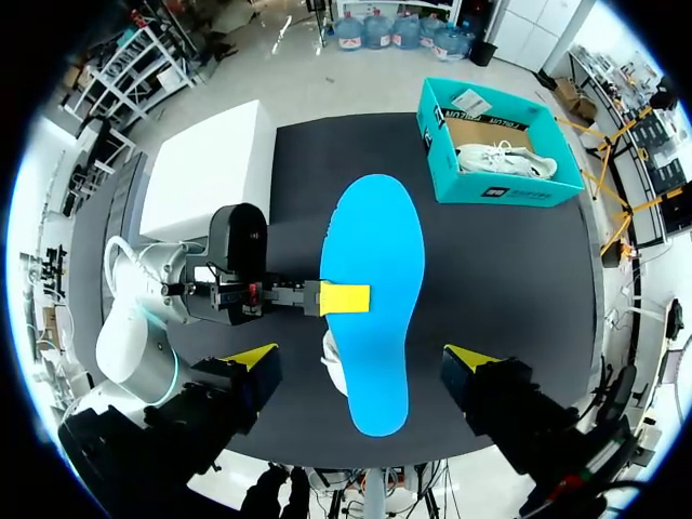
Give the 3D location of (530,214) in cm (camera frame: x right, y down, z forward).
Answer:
(47.0, -14.4, 49.7)

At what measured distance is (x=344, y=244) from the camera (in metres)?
0.191

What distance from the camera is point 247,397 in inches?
2.74

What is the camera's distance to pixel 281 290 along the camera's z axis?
171 mm

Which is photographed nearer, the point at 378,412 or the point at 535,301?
the point at 378,412

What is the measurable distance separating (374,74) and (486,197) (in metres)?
1.823

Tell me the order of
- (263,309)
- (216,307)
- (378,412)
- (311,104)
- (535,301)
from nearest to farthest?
(216,307) → (263,309) → (378,412) → (535,301) → (311,104)

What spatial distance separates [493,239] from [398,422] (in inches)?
18.68

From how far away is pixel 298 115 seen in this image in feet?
4.679

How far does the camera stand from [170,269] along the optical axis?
16.8 cm

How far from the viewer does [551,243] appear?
0.486 meters

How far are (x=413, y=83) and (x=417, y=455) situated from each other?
2295 mm

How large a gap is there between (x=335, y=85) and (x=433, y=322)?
76.22 inches

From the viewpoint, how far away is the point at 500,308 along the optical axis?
0.474 metres

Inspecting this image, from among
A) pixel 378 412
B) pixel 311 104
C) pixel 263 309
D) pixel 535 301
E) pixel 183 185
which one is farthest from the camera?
pixel 311 104

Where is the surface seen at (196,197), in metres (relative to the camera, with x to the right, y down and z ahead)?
(-0.363, -0.151, 0.383)

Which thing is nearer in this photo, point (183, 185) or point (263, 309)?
point (263, 309)

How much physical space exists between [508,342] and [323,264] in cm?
52.1

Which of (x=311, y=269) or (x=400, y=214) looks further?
(x=311, y=269)

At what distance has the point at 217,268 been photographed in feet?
0.548

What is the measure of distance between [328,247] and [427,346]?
1.259ft

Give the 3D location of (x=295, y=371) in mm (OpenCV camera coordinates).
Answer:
(-156, 246, 476)

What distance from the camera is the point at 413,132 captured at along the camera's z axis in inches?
20.96
